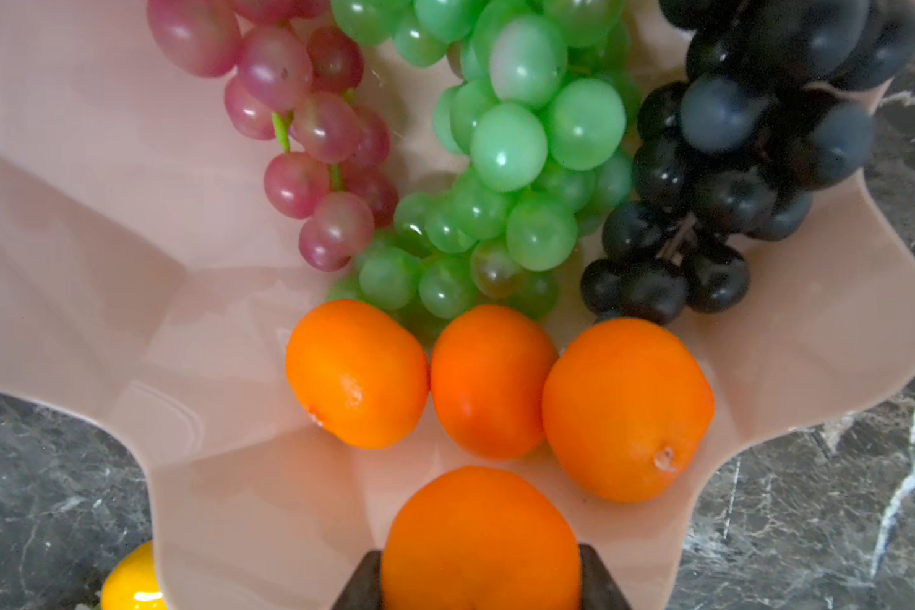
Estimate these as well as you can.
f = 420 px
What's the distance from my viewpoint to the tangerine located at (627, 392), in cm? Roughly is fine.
Close to 10 cm.
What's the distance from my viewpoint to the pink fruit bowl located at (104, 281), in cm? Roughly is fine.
Close to 12 cm.
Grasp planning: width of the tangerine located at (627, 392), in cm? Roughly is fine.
Maybe 4 cm.
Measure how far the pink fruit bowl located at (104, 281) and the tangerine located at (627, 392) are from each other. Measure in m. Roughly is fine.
I get 0.15 m.
